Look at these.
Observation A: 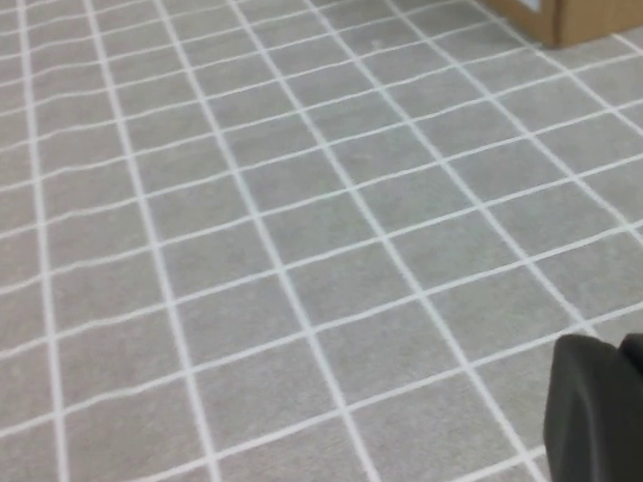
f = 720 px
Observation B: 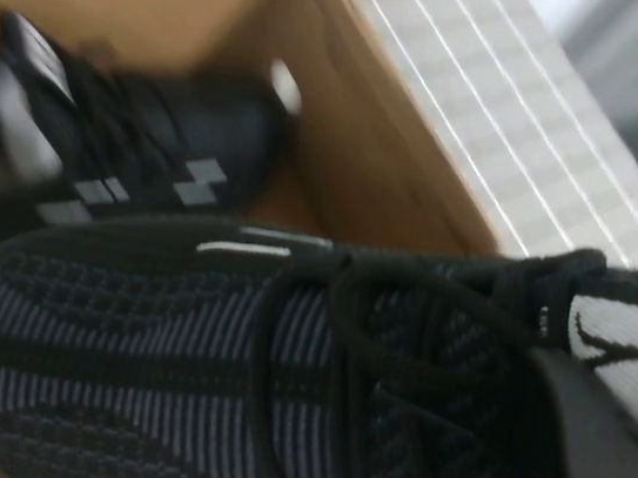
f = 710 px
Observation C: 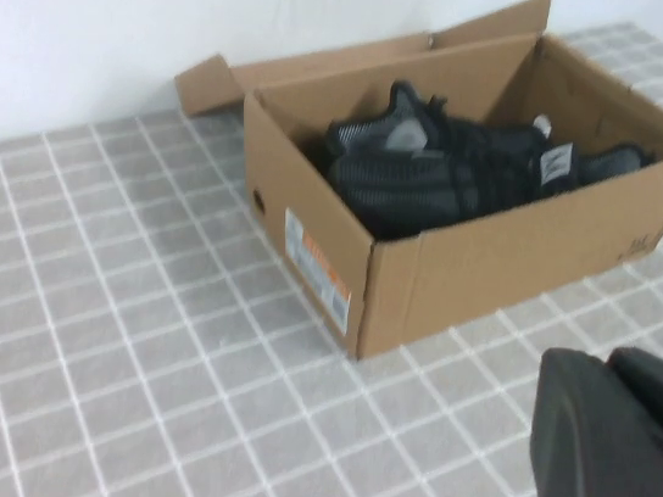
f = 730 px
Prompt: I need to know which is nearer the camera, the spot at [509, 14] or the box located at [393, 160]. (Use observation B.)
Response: box located at [393, 160]

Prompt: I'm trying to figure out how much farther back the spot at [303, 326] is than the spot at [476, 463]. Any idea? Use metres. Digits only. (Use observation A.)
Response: 0.051

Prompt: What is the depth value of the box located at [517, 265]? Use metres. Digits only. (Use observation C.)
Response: 0.581

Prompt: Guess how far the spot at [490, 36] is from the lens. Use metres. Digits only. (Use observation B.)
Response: 0.594

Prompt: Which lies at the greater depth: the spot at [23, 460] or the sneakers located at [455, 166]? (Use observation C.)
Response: sneakers located at [455, 166]

